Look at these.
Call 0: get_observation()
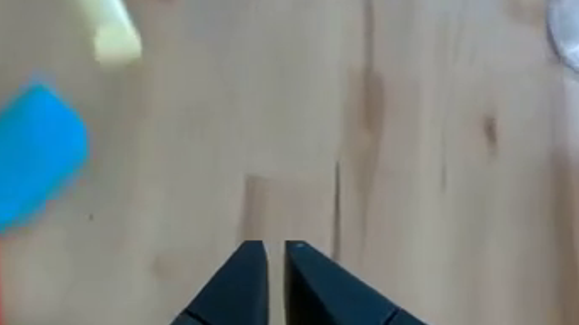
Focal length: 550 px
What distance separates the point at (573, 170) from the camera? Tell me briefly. The camera is 310 mm from the point at (573, 170).
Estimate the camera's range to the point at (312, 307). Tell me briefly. About 84 mm.
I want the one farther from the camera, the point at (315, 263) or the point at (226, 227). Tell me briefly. The point at (226, 227).
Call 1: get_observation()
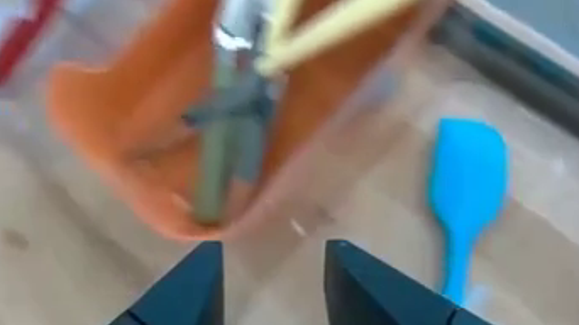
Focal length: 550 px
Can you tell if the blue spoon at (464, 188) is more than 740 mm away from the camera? Nope.
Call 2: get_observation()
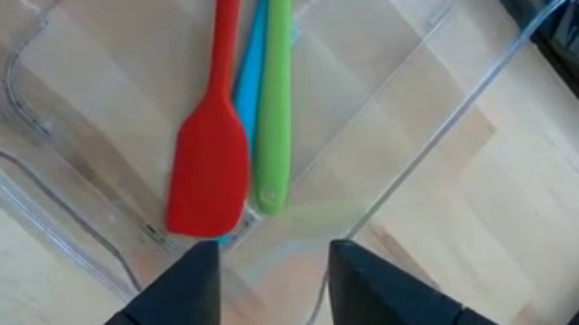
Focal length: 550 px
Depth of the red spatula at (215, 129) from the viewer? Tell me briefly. Maybe 271 mm.
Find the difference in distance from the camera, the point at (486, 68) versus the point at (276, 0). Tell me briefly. Roughly 48 mm farther from the camera.
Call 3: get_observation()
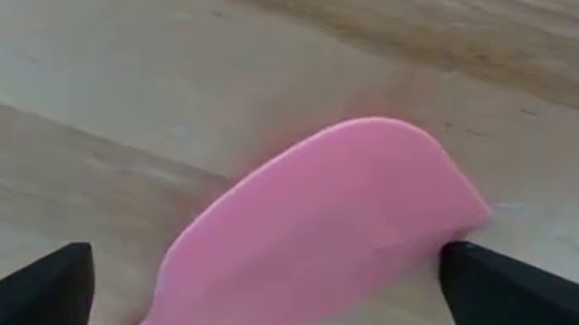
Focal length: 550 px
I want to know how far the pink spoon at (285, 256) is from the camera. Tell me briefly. 100 mm from the camera.
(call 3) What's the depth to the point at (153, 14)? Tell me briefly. That's 83 mm.
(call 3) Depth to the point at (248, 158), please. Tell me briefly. 92 mm.
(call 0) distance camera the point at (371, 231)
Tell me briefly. Maybe 267 mm.
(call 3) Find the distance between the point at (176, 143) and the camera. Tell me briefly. 91 mm or so.
